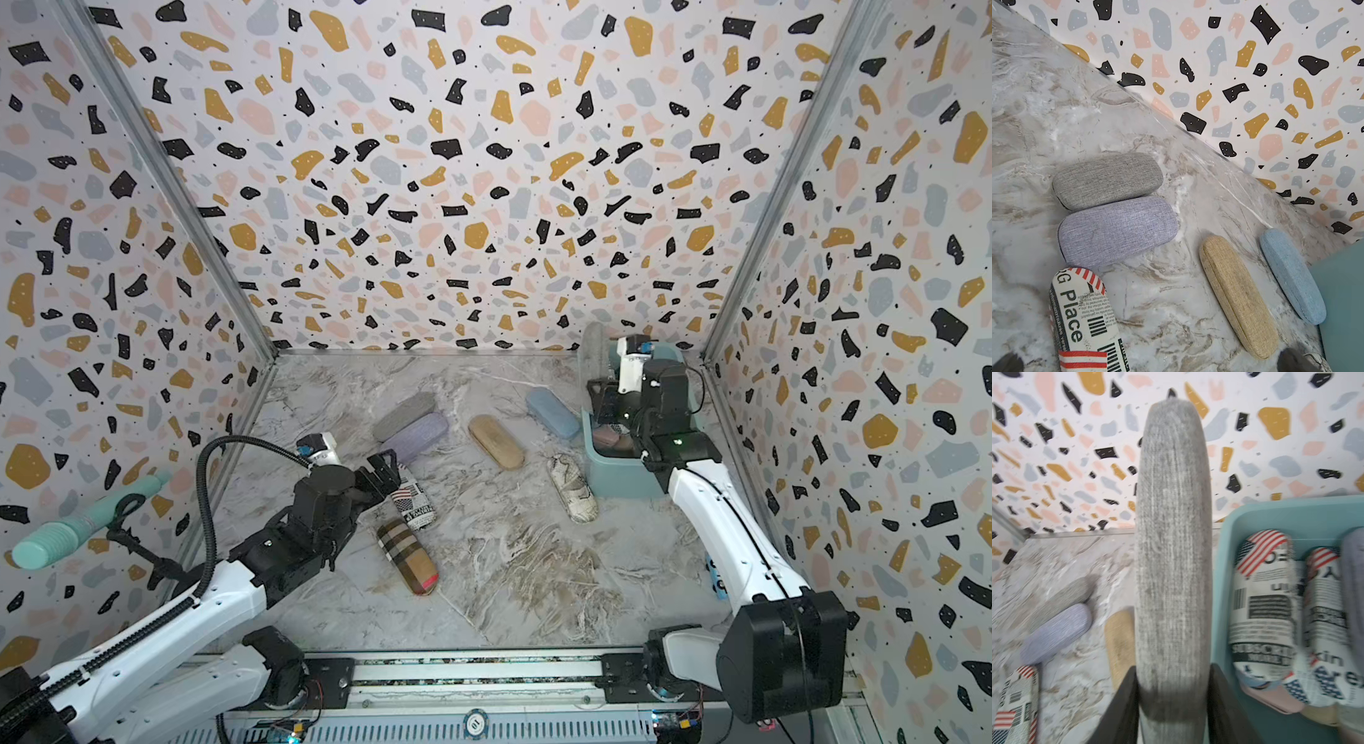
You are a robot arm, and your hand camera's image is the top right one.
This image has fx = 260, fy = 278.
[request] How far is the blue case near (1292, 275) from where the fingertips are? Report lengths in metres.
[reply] It measures 0.409 metres.
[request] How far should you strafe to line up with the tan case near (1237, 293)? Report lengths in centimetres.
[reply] 11.7 centimetres right.
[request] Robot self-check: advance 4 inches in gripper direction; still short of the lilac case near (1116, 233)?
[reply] yes
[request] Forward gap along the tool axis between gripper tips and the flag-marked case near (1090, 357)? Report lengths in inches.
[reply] 3.2 inches along the approach axis.
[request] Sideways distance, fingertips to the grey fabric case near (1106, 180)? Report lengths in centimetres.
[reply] Just about 4.9 centimetres left.
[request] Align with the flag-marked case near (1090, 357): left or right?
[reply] I'm going with left.
